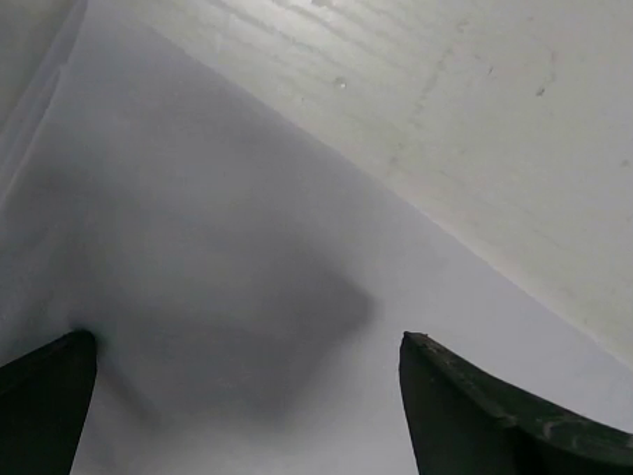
Of the spot at [49, 210] and the spot at [593, 280], the one sitting further away is the spot at [593, 280].
The spot at [69, 182] appears at a camera distance of 4.9 in.
The depth of the spot at [250, 282] is 6.0 in.
